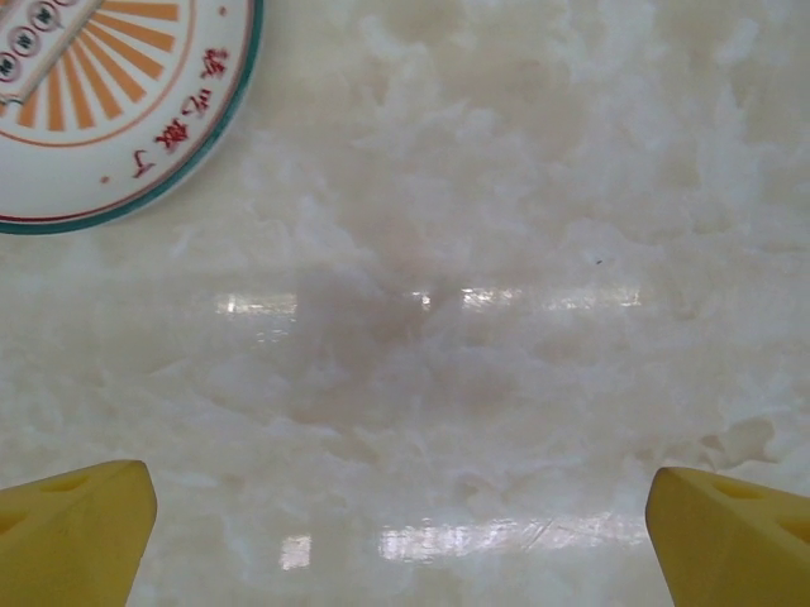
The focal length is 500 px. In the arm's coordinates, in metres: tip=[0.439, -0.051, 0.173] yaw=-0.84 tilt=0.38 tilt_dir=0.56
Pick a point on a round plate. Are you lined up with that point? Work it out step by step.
Round plate: at (122, 94)
Where the gripper would land: (377, 352)
Error right in the image: about -0.117 m
Error up in the image: about 0.120 m
Image right, in the arm's axes = (cos(yaw), sin(yaw)) = (cos(-0.84), sin(-0.84)) = (0.667, -0.745)
Image up, in the arm's axes = (-sin(yaw), cos(yaw)) = (0.745, 0.667)
Move = error right * image right + error up * image up = -0.117 * (0.667, -0.745) + 0.120 * (0.745, 0.667) = (0.011, 0.167) m
New position = tip + move = (0.439, -0.051) + (0.011, 0.167) = (0.450, 0.116) m
Length of the move = sqrt(0.011^2 + 0.167^2) = 0.167 m
Lined up (within 0.02 m)? 0.167 >= 0.02, so no
